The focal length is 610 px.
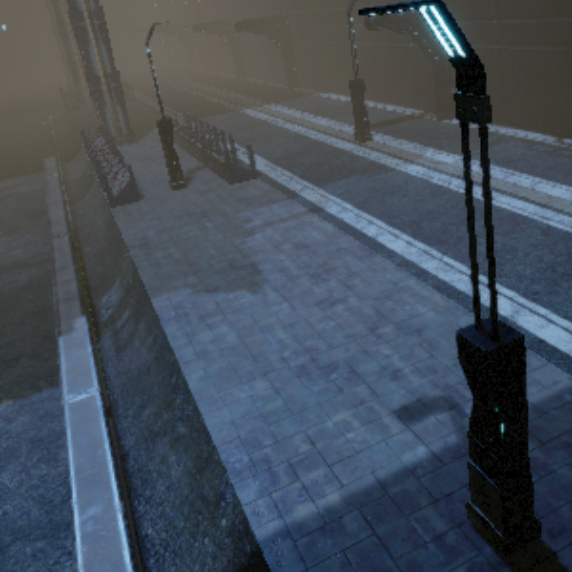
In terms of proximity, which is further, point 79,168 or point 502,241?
point 79,168

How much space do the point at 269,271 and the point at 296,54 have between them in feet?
97.0

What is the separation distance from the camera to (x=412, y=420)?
8822mm

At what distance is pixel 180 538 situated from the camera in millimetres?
9015

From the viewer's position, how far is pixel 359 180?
63.5ft

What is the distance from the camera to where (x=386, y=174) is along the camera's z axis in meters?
19.4

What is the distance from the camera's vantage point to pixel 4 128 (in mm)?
51734

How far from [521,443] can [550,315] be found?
4947mm

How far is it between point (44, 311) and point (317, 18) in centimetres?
2547

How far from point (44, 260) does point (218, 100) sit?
77.8 ft

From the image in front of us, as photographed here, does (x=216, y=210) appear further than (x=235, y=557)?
Yes

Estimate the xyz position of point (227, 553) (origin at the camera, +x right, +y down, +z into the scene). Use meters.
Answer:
(-0.67, 3.23, 8.18)

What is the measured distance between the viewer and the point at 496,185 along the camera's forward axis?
16689 millimetres

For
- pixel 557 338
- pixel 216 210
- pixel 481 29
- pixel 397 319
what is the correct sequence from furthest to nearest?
1. pixel 481 29
2. pixel 216 210
3. pixel 397 319
4. pixel 557 338

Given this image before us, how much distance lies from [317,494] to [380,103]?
26.2m

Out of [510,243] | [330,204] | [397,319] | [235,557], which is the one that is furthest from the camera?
[330,204]

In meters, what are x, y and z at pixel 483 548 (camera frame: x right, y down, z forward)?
(2.15, 2.76, 6.84)

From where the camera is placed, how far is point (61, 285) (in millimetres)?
16590

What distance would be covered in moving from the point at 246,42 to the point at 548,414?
1801 inches

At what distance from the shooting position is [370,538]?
23.8 ft

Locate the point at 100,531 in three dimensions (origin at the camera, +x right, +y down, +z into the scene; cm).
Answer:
(-236, 309, 872)

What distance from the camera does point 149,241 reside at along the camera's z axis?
17421 millimetres
